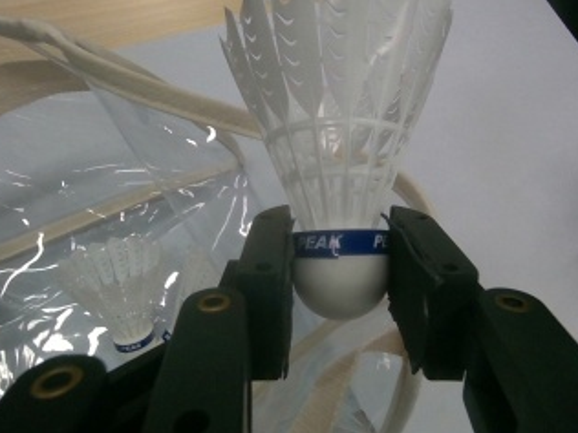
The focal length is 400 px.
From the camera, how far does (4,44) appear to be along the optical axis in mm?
326

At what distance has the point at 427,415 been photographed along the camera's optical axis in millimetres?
317

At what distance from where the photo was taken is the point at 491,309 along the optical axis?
6.8cm

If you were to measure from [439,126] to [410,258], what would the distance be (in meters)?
0.37

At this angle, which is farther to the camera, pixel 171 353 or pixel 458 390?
pixel 458 390

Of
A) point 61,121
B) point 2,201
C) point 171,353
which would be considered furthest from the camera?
point 61,121

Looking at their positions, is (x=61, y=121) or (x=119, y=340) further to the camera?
(x=61, y=121)

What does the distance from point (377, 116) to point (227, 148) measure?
0.27 metres

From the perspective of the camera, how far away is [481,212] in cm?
39.4

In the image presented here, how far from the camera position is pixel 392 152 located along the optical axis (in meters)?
0.09

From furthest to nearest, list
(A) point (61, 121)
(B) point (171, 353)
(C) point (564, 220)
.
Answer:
(C) point (564, 220) → (A) point (61, 121) → (B) point (171, 353)

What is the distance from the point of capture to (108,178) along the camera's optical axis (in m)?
0.32

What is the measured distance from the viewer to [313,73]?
0.08m

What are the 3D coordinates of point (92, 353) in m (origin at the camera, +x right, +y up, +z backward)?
(-0.136, -0.095, -0.278)

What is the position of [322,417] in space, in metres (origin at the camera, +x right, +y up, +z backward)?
(0.014, -0.082, -0.160)

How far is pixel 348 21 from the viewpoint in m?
0.08

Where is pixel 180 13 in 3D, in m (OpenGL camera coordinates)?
(-0.103, 0.193, -0.378)

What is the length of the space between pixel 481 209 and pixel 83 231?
1.189ft

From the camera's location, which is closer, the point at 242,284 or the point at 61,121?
the point at 242,284

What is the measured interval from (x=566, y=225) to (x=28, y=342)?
1.649ft

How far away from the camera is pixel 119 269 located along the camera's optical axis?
0.28m

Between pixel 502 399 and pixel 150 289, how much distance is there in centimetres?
26.7

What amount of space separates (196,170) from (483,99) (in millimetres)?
333
